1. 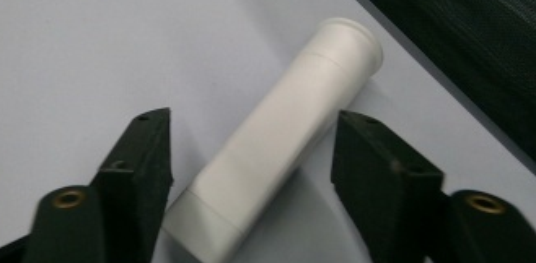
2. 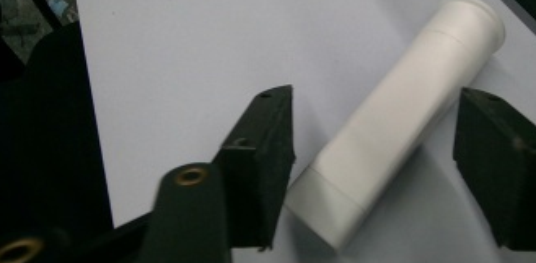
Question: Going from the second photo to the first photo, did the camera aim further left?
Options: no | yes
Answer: no

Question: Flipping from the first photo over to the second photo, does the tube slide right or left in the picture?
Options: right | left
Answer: right

